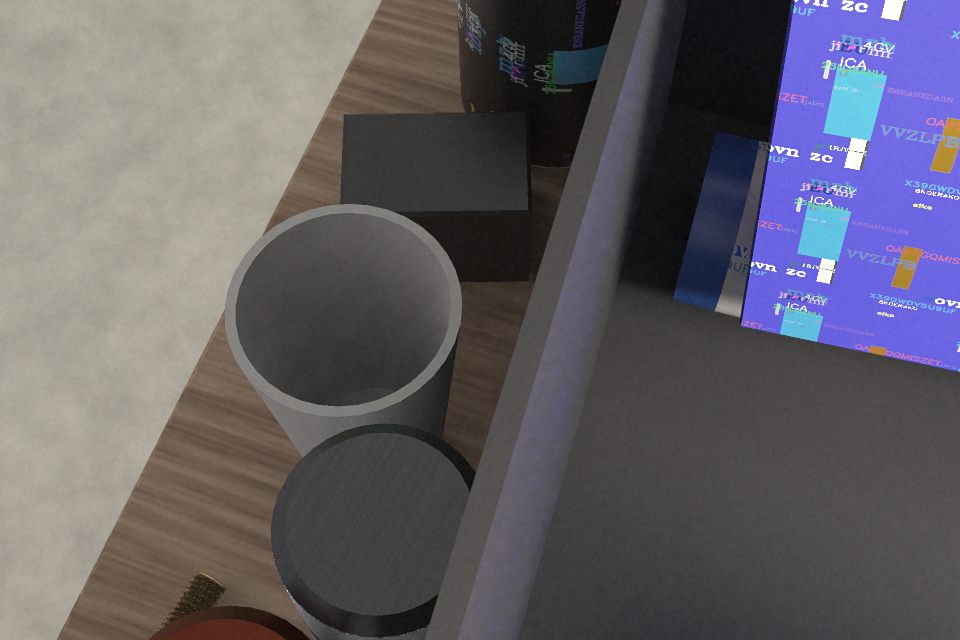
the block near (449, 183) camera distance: 455 mm
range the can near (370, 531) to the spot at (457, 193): 167 mm
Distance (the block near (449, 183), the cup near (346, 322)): 62 mm
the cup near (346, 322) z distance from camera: 433 mm
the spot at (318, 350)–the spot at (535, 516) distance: 117 mm
